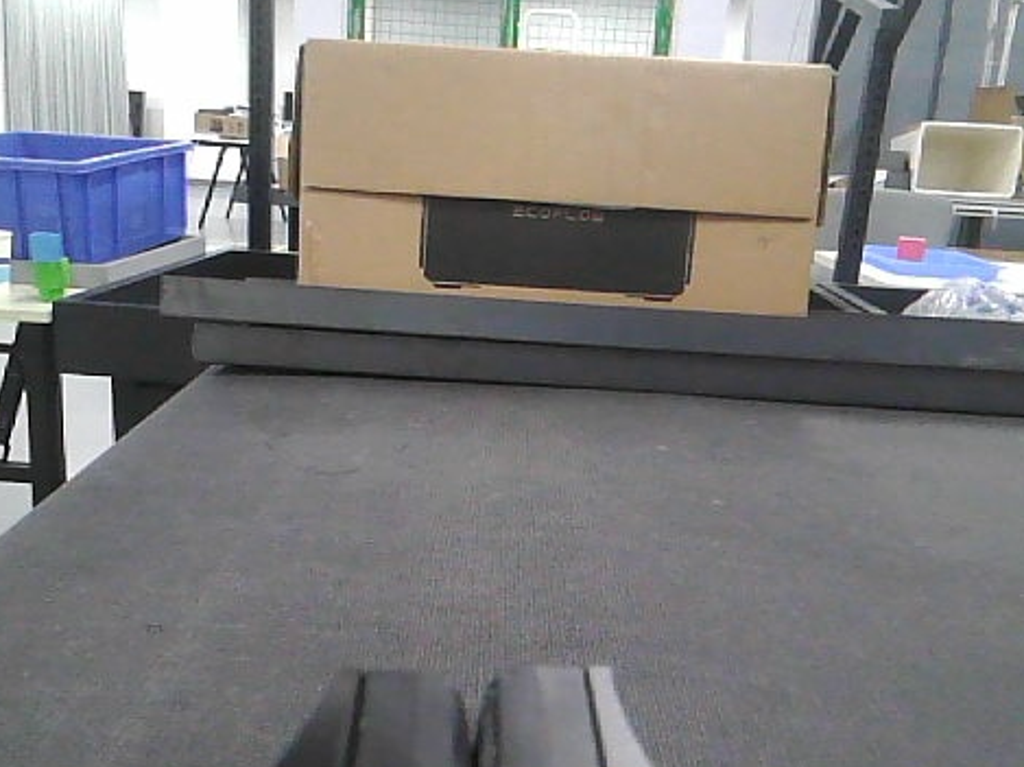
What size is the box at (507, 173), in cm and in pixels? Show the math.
Real span: about 46.4 cm
Edges: (300, 162), (821, 191)
Span in the image = sqrt((821 - 300)^2 + (191 - 162)^2) = 522 px
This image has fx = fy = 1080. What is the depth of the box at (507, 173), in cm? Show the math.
Distance = focal length * real span / span in the image = 1080 * 46.4 / 522 = 96.0 cm
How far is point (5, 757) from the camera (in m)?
0.41
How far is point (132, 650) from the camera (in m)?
0.49
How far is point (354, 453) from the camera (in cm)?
77.0
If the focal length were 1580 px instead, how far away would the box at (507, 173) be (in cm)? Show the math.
Distance = focal length * real span / span in the image = 1580 * 46.4 / 522 = 140.4 cm
